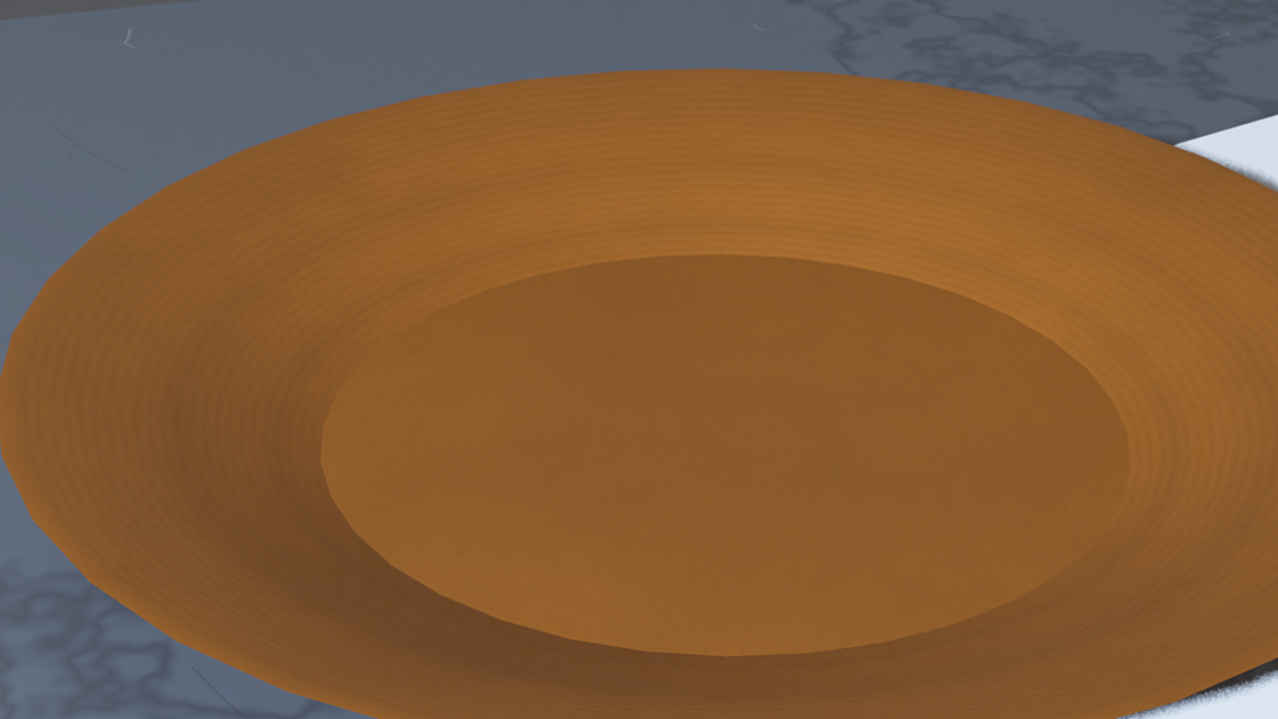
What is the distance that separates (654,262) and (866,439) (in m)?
0.066

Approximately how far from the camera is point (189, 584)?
35.8cm

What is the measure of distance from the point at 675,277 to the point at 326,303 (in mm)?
57

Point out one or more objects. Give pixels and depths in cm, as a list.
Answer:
- plate [678,406]: 42.3 cm

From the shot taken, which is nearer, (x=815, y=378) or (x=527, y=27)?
(x=815, y=378)

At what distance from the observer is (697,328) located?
1.461 ft

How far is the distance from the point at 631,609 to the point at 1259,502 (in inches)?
3.40

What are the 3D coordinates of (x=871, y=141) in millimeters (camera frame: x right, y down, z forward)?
(39, -37, 484)

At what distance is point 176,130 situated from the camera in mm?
525

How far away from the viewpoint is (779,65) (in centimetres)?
55.3

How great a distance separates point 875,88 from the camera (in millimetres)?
493

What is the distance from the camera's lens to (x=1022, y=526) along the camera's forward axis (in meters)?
0.393

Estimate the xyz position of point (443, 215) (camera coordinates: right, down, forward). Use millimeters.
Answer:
(-32, -24, 467)

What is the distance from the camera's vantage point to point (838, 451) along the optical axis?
411mm

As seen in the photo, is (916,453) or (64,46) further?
(64,46)

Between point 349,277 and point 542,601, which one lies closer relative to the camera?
point 542,601

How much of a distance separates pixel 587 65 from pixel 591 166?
3.02 inches

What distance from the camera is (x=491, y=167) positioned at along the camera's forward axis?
1.567 ft
